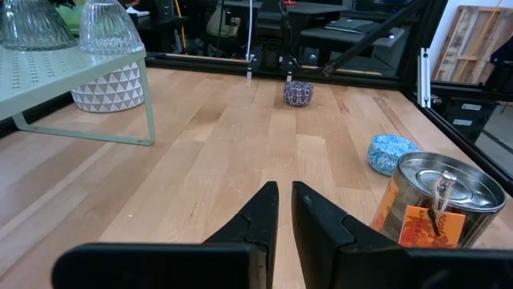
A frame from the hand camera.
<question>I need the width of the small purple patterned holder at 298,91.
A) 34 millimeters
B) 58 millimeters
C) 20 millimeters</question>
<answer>B</answer>
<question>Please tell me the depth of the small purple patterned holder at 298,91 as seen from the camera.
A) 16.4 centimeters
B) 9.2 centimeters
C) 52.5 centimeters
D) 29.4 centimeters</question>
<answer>C</answer>
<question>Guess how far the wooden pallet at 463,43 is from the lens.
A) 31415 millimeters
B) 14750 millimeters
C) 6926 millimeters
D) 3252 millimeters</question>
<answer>D</answer>
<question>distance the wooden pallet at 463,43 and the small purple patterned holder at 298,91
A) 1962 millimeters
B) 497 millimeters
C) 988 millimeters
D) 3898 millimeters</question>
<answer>D</answer>
